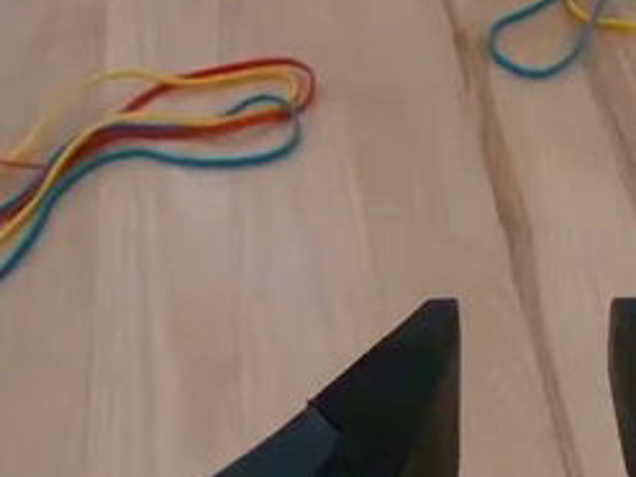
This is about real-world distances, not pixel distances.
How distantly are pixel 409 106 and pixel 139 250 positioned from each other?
0.365ft

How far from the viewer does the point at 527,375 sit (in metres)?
0.257

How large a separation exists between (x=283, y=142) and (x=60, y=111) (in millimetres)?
90

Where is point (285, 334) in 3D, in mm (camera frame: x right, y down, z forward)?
(-9, 31, 277)

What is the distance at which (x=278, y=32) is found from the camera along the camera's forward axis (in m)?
0.347

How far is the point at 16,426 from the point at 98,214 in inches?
3.05

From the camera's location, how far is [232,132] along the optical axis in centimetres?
32.3

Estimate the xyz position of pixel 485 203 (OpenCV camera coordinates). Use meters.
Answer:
(0.060, -0.012, 0.291)

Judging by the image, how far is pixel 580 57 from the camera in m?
0.319

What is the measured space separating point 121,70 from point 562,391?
8.38 inches

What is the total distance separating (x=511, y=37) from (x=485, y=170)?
0.221 ft

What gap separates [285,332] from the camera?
0.277m

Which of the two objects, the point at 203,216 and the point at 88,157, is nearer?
the point at 203,216

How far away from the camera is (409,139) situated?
0.310 m

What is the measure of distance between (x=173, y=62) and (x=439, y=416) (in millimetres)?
288

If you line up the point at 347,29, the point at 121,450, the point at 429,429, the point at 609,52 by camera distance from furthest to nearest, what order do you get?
1. the point at 347,29
2. the point at 609,52
3. the point at 121,450
4. the point at 429,429

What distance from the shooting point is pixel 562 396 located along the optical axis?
252 mm

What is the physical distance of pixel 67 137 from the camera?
332mm

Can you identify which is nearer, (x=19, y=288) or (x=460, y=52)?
(x=19, y=288)

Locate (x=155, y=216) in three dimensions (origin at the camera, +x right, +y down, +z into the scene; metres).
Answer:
(-0.056, -0.008, 0.308)

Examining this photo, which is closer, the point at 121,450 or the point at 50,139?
the point at 121,450

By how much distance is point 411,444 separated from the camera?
68mm

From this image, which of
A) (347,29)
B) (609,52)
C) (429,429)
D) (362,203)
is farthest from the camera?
(347,29)
